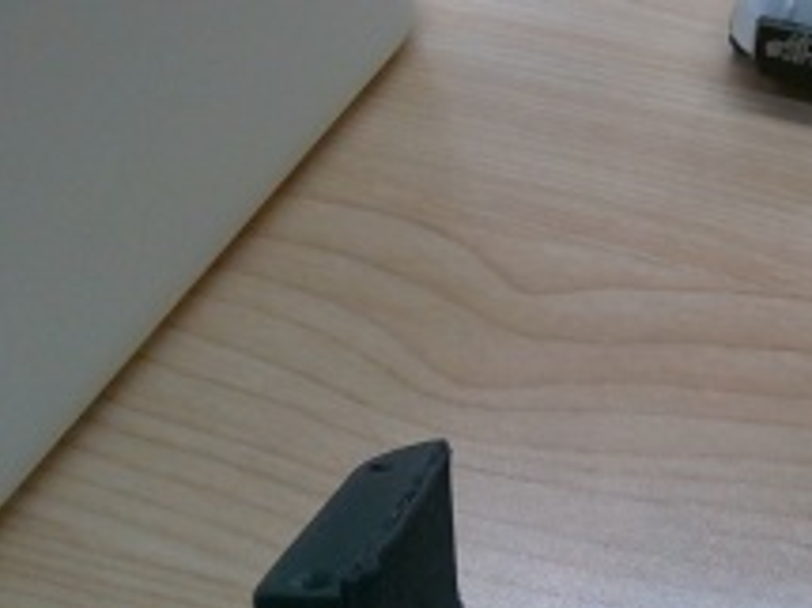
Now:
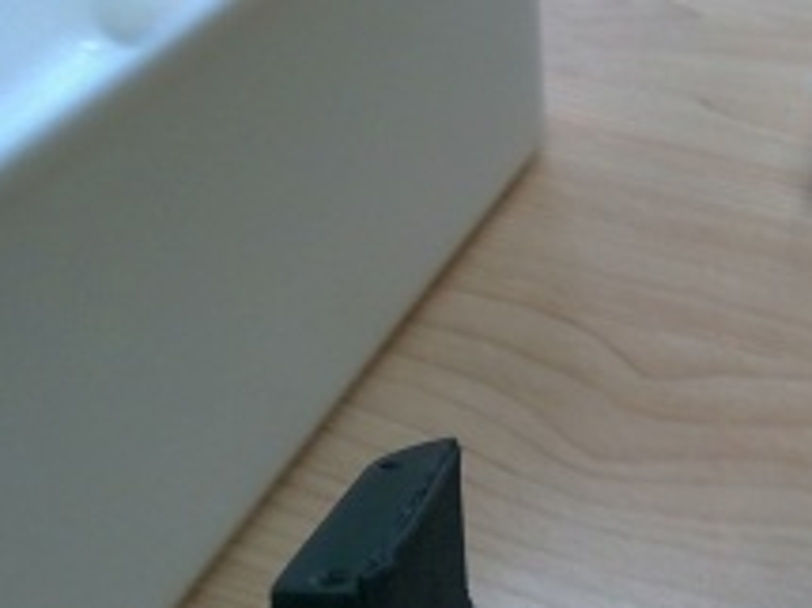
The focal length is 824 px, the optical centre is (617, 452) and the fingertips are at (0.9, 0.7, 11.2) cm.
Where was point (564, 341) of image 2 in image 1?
[430, 253]
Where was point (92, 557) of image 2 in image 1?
out of view
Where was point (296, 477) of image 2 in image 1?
[105, 414]
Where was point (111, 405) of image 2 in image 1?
out of view
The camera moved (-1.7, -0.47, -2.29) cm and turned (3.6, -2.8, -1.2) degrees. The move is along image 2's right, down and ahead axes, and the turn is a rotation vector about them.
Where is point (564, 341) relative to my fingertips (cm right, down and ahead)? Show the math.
In image 1: (430, 253)
Lens distortion: small
With the camera's turn undone = (430, 253) rotated by (-3.6, 2.8, 1.2) degrees = (478, 305)
Disparity in x = 478 - 564 = -86 px
Pixels from centre = 478 - 617 = -139 px
Depth = (focal length * move right - pixels from centre * move ahead) / disparity = (824 * (-1.7) - (-139) * (-2.29)) / (-86) = (-1400.8 - 318.31) / (-86) = -1719.11 / (-86) = 20.0 cm
Right of the camera = (x - centre x) * depth / focal length = (564 - 617) * 20.0 / 824 = -1.3 cm
Down from the camera = (y - centre y) * depth / focal length = (341 - 452) * 20.0 / 824 = -2.7 cm
From the fingertips = (right, down, depth) - fingertips = (-1.3, -2.7, 20.0) - (0.9, 0.7, 11.2) = (-2.2, -3.4, 8.8) cm
Between the fingers? no
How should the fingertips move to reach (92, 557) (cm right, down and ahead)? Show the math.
In image 1: out of view, so can't triangulate
Depth by eye: about 13.4 cm
Right of the camera = (x - centre x) * depth / focal length = (92 - 617) * 13.4 / 824 = -8.5 cm
Down from the camera = (y - centre y) * depth / focal length = (557 - 452) * 13.4 / 824 = 1.7 cm
From the fingertips = (right, down, depth) - fingertips = (-8.5, 1.7, 13.4) - (0.9, 0.7, 11.2) = (-9.4, 1.0, 2.2) cm
Between the fingers? no
